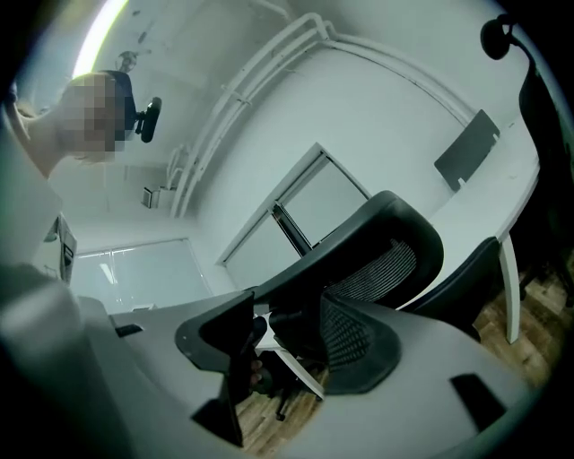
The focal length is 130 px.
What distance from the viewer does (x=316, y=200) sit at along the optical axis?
4.230 ft

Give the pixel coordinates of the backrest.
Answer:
(377, 260)

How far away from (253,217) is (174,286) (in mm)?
1441

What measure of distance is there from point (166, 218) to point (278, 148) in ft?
6.986

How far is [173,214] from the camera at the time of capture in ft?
6.186

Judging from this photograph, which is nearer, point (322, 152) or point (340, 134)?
point (340, 134)

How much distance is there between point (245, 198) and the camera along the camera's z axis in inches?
59.83

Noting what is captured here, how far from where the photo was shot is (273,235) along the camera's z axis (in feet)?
5.008

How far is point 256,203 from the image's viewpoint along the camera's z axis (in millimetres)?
1438

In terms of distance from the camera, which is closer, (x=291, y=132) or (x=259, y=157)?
(x=291, y=132)

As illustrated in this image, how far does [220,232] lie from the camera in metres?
1.844

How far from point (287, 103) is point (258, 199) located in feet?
3.582

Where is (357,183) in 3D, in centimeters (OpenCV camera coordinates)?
(58.6, -36.2, 101.3)

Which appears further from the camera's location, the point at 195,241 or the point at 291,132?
the point at 195,241

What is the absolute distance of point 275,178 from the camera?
50.47 inches

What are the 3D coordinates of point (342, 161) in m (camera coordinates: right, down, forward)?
(0.435, -0.510, 0.952)

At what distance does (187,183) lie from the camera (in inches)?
69.29

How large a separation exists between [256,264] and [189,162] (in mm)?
1595
